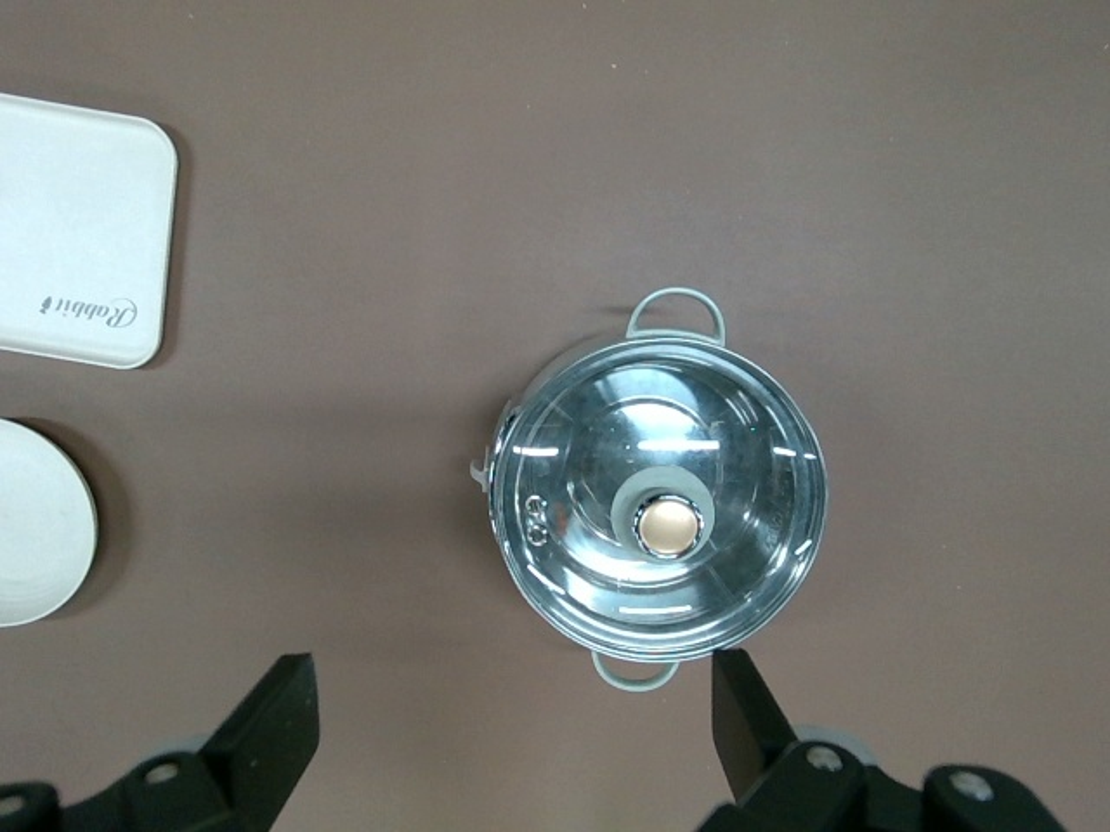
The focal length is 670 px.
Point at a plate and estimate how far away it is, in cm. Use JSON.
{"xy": [32, 543], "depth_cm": 62.7}
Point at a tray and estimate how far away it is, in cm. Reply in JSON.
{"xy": [78, 234], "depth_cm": 59.1}
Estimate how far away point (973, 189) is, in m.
0.58
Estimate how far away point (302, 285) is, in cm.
59.8
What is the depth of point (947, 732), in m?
0.64
